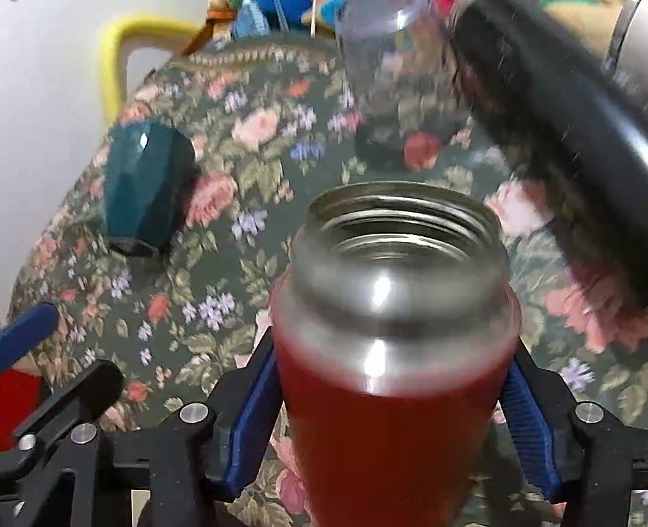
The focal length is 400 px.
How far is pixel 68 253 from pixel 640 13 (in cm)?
59.7

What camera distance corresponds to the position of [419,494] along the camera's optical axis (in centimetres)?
9.9

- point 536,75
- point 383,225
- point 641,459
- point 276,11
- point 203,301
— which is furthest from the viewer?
point 276,11

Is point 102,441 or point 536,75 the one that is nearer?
point 102,441

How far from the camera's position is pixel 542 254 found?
6.63 inches

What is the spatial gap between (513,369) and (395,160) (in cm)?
16.4

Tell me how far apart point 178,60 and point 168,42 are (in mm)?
758

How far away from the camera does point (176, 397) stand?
0.230m

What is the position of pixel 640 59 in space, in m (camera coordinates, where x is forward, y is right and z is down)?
(0.123, 0.147, -0.097)

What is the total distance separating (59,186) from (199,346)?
45.93 inches

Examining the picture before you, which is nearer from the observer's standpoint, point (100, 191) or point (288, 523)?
point (288, 523)

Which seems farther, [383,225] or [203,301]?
[203,301]

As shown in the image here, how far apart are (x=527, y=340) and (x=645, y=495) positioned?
0.096 m

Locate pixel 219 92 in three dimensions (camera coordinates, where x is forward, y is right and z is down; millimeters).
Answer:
(361, -109, -167)

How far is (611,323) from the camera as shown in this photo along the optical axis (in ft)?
0.463

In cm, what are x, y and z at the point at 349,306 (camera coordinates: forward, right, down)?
(8.3, 0.5, 0.9)

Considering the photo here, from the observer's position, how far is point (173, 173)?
276 millimetres

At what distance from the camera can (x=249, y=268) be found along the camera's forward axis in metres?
0.243

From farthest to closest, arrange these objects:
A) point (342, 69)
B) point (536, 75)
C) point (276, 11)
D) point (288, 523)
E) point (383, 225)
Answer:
point (276, 11)
point (342, 69)
point (288, 523)
point (536, 75)
point (383, 225)

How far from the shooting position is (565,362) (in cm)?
14.6

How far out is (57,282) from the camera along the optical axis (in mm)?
431

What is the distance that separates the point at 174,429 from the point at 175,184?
0.238 meters

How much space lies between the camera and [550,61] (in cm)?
14.1
